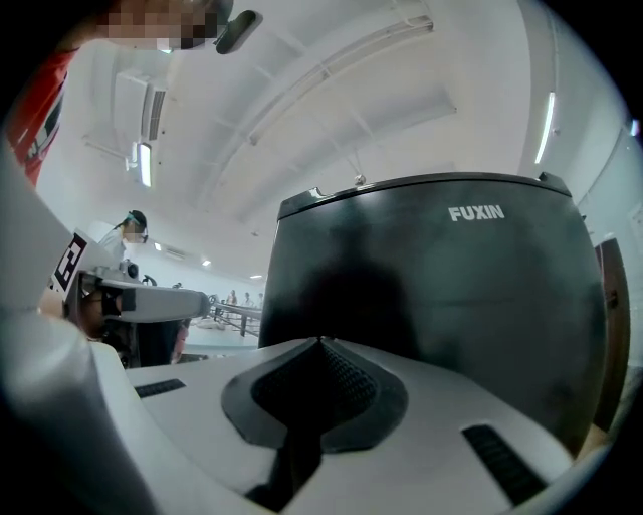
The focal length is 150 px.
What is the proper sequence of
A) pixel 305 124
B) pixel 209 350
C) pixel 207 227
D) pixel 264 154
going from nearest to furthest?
pixel 209 350, pixel 305 124, pixel 264 154, pixel 207 227

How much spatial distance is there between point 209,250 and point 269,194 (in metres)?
2.59

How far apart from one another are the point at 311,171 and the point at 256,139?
114.9cm

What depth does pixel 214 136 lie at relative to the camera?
5.590ft

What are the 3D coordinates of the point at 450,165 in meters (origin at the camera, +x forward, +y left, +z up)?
(2.101, -2.489, 1.823)

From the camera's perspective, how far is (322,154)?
2323 mm

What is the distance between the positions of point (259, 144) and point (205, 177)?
4.752 ft

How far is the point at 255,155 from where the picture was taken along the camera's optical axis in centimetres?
224.8

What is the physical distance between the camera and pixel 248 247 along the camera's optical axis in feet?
14.76

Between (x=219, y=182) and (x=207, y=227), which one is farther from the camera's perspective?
(x=207, y=227)

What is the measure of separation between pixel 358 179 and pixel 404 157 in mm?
1197

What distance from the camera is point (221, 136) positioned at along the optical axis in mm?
1724

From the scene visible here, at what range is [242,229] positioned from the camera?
13.703 ft

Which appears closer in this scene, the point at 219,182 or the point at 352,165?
the point at 352,165

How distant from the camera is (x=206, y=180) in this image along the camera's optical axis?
2.53 meters

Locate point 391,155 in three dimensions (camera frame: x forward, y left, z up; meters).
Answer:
(2.225, -1.239, 1.850)

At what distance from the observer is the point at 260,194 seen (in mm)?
3177
